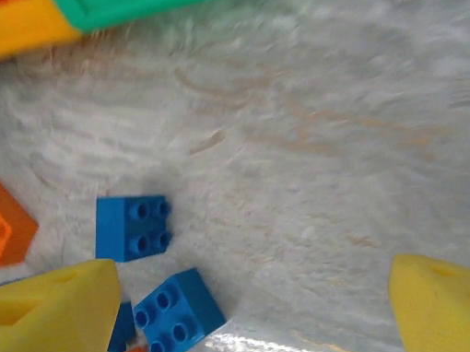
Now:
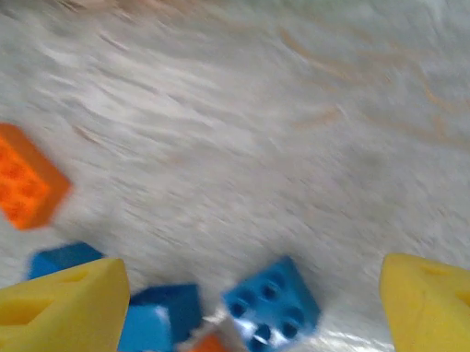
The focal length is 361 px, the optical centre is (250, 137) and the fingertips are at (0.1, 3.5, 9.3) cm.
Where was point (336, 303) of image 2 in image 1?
[237, 309]
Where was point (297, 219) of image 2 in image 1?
[199, 235]
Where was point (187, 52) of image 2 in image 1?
[112, 100]
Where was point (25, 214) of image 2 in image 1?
out of view
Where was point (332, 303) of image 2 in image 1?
[234, 310]
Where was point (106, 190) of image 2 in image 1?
[61, 226]
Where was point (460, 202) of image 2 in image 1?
[326, 203]
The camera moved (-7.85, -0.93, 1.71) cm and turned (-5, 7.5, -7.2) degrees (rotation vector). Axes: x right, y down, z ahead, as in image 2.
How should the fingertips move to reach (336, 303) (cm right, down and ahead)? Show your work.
Same point in image 1: (237, 309)
Lens distortion: small
Corrected for the turn = (237, 309) rotated by (5, -7.5, 7.2) degrees = (171, 269)
Parallax in x = 171 - 336 = -165 px
Pixels from centre = 171 - 250 = -79 px
Depth = (focal length × move right - pixels from centre × move ahead) / parallax = (361 × (-7.85) - (-79) × 1.71) / (-165) = (-2833.85 - (-135.09)) / (-165) = -2698.76 / (-165) = 16.4 cm
Right of the camera = (x - centre x) × depth / focal length = (336 - 250) × 16.4 / 361 = 3.9 cm
Down from the camera = (y - centre y) × depth / focal length = (303 - 137) × 16.4 / 361 = 7.5 cm
From the fingertips = (right, down, depth) - fingertips = (3.9, 7.5, 16.4) - (0.1, 3.5, 9.3) = (3.8, 4.0, 7.1) cm
Would the fingertips close on that exact spot? no
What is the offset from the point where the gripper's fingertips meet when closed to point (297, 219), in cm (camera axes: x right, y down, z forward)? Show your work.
Same point in image 1: (199, 235)
Lens distortion: small
Corrected for the turn = (199, 235) rotated by (5, -7.5, 7.2) degrees = (141, 194)
Parallax in x = 141 - 297 = -156 px
Pixels from centre = 141 - 250 = -109 px
Depth = (focal length × move right - pixels from centre × move ahead) / parallax = (361 × (-7.85) - (-109) × 1.71) / (-156) = (-2833.85 - (-186.39)) / (-156) = -2647.46 / (-156) = 17.0 cm
Right of the camera = (x - centre x) × depth / focal length = (297 - 250) × 17.0 / 361 = 2.2 cm
Down from the camera = (y - centre y) × depth / focal length = (219 - 137) × 17.0 / 361 = 3.9 cm
From the fingertips = (right, down, depth) - fingertips = (2.2, 3.9, 17.0) - (0.1, 3.5, 9.3) = (2.1, 0.4, 7.7) cm
Would the fingertips close on that exact spot? no
